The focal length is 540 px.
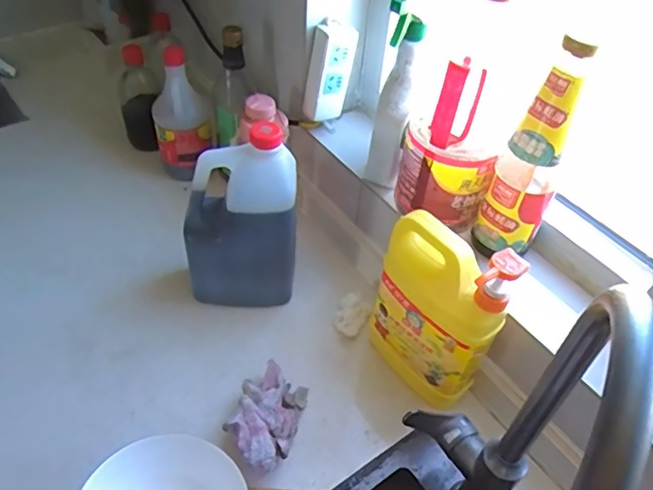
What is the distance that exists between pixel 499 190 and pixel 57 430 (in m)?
0.556

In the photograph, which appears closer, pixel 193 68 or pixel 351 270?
pixel 351 270

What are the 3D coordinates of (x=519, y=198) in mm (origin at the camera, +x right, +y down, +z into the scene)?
(204, -49, 573)

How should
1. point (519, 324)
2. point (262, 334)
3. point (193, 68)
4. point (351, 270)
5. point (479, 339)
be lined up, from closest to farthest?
point (479, 339) → point (519, 324) → point (262, 334) → point (351, 270) → point (193, 68)

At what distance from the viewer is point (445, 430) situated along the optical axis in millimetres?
552

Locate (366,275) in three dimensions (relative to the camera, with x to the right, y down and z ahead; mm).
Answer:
(58, 44, 790)

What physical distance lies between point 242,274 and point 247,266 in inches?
0.66

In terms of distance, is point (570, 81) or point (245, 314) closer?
point (570, 81)

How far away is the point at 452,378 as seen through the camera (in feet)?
1.999

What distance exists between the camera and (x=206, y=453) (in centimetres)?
52.5

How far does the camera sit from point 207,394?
2.161 ft

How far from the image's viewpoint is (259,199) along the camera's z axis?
1.997 feet

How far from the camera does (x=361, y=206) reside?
2.509ft

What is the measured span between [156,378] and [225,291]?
140 millimetres

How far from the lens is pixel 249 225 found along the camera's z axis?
2.068 feet

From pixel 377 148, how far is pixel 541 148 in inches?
8.33

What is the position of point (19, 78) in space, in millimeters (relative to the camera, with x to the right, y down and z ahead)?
(-728, -395, 1302)

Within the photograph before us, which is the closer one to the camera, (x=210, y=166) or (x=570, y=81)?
(x=570, y=81)

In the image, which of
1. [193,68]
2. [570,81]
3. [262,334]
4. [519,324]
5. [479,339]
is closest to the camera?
[570,81]

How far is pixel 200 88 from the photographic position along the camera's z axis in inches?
43.69

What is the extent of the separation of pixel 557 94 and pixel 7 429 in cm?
67.6

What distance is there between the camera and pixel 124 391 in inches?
25.50

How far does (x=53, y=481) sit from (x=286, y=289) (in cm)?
33.8
